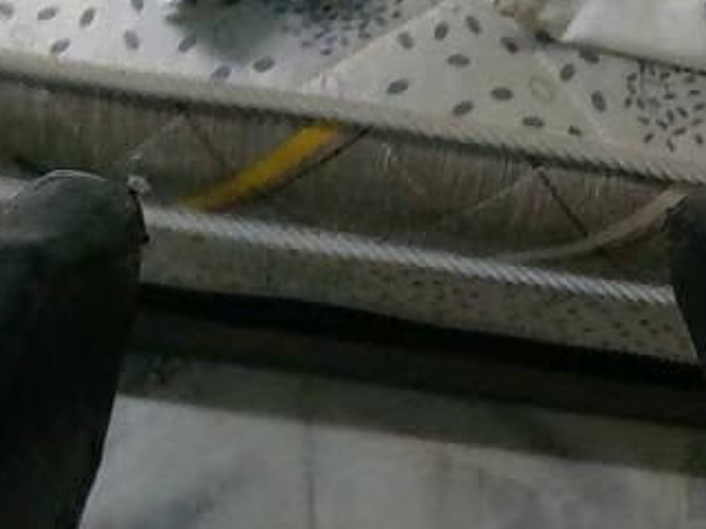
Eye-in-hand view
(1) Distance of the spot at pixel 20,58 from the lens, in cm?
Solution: 34.1
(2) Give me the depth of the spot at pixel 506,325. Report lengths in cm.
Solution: 48.0
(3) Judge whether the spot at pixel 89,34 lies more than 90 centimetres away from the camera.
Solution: no
